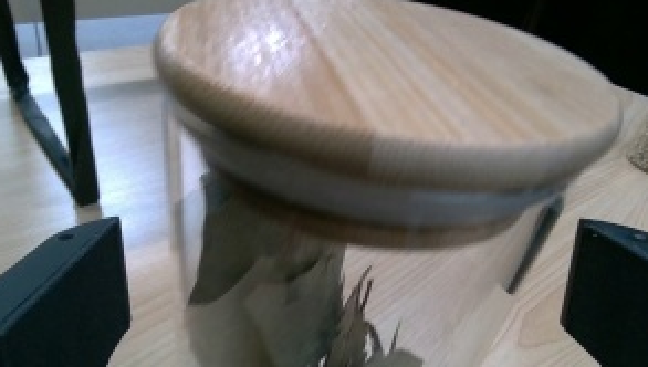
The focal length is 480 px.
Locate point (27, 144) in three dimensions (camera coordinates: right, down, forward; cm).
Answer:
(-22.4, -2.9, 35.3)

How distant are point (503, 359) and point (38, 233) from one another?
26.3cm

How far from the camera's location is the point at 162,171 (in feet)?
1.139

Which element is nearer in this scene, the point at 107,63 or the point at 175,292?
the point at 175,292

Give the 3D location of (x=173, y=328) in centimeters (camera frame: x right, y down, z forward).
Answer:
(-7.6, 7.3, 23.5)

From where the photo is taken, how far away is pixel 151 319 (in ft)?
0.780

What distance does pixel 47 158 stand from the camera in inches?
13.27

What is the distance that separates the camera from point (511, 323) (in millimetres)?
234

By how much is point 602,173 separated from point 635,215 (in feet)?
0.192

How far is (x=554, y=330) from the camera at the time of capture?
23.3 centimetres

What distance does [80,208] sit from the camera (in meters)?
0.298

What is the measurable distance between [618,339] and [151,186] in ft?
0.978

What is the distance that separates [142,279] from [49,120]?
199 millimetres

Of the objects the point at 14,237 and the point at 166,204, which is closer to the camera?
the point at 14,237

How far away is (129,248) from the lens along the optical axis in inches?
10.93

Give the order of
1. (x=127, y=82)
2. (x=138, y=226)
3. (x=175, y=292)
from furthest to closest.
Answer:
(x=127, y=82) > (x=138, y=226) > (x=175, y=292)

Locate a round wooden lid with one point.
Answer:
(374, 89)

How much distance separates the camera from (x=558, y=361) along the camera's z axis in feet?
0.709
